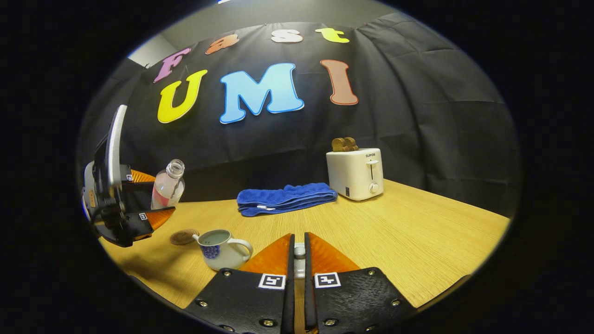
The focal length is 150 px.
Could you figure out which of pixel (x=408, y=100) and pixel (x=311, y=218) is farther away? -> pixel (x=408, y=100)
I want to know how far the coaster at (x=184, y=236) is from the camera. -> about 10.2 in
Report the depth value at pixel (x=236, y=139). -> about 23.5 in
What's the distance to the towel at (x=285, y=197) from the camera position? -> about 19.0 in
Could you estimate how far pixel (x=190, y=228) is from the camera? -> about 12.8 in
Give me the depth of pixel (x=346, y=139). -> about 19.2 in
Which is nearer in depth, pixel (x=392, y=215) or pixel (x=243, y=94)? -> pixel (x=392, y=215)
